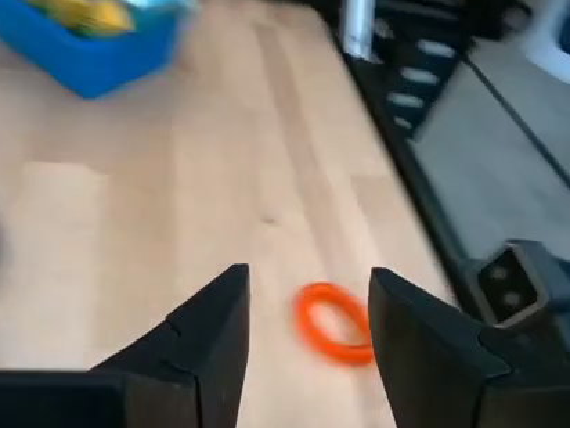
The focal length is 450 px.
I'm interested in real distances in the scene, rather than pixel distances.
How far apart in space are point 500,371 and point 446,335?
12 millimetres

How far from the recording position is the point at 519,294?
289 mm

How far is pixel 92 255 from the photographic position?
25.7 centimetres

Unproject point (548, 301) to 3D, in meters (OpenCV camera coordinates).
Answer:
(0.155, 0.051, 0.270)

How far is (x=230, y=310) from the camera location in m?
0.08

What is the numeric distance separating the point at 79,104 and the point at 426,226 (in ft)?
0.95

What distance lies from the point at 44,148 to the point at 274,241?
0.17 meters

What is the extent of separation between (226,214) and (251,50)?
0.24 m

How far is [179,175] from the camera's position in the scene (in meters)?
0.32

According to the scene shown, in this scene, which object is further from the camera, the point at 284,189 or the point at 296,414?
the point at 284,189

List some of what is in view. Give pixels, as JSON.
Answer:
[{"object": "ring", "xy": [332, 326]}]

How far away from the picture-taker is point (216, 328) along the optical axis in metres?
0.07

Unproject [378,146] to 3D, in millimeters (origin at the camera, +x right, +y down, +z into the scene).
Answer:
(87, -64, 426)

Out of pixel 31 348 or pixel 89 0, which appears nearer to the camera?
pixel 31 348

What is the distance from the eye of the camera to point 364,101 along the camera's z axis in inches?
18.60

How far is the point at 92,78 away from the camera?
1.058 feet

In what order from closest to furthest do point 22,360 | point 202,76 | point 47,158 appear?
point 22,360, point 47,158, point 202,76

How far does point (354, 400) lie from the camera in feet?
0.83
